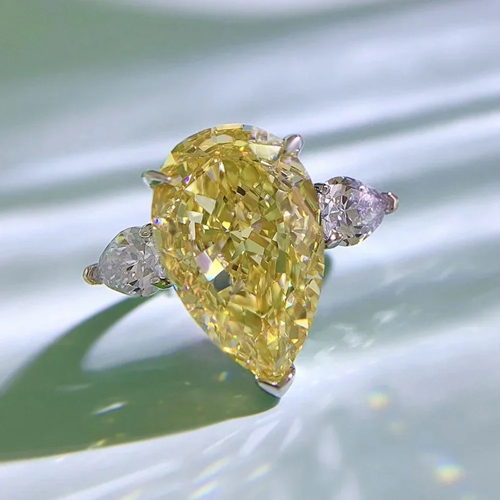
Measured from the camera, the ring is 7 cm away.
Measured in 3D, the distance from the ring at (241, 241) to the polished silver setting at (276, 386) is 1 cm.
Going straight from the point at (459, 378) to the point at (377, 279) covers 1 cm.
From the lens, the point at (60, 404) is about 7 cm away.
The polished silver setting at (276, 386) has a depth from the camera of 7 cm.
The point at (459, 378) lies at roughly 7 cm from the camera.
